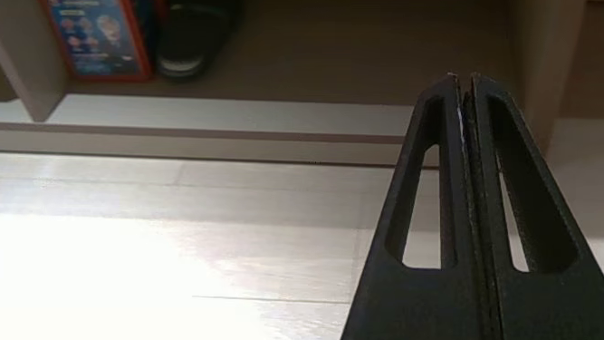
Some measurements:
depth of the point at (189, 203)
About 996 millimeters from the camera.

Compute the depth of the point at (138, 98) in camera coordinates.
Close to 1059 millimeters.

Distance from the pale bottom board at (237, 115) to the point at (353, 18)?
They're about 334 millimeters apart.

